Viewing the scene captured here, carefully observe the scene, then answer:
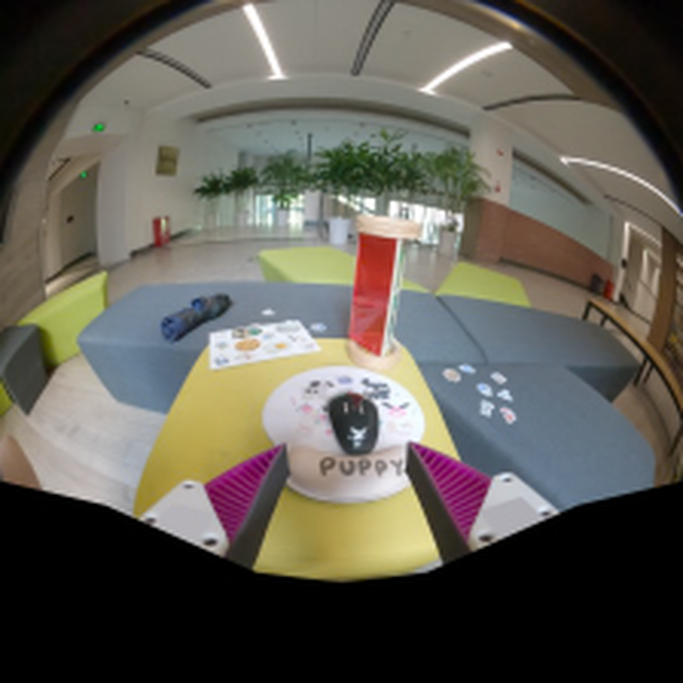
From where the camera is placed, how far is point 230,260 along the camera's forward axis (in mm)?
2964

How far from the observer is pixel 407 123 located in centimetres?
428.7

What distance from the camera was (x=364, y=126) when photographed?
15.772 ft

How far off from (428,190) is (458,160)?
2.643ft

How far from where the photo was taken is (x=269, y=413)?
0.35 m

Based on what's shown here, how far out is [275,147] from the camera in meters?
5.22

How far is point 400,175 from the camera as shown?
3407 mm

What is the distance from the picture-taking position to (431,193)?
3.74 meters

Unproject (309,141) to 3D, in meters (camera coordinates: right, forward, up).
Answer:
(-0.791, 5.111, 4.850)

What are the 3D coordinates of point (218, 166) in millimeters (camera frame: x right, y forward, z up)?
(-3315, 5387, 4674)

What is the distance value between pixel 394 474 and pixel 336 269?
1.02 meters

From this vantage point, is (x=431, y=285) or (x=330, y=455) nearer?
(x=330, y=455)

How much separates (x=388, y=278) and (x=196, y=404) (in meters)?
0.35

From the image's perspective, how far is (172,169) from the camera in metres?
3.74

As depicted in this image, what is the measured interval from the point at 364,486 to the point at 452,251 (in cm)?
487.4

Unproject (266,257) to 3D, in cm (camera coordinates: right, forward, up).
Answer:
(-40.1, 133.8, 44.5)

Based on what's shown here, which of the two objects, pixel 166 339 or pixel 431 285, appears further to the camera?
pixel 431 285

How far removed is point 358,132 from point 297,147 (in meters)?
1.54

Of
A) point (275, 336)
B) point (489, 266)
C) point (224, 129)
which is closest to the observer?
point (275, 336)

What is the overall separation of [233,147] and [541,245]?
814.2 cm

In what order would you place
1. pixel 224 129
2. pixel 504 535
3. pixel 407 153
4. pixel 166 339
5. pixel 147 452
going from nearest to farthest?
pixel 504 535 < pixel 166 339 < pixel 147 452 < pixel 407 153 < pixel 224 129

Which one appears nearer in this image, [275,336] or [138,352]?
[275,336]

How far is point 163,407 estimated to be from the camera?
773 mm
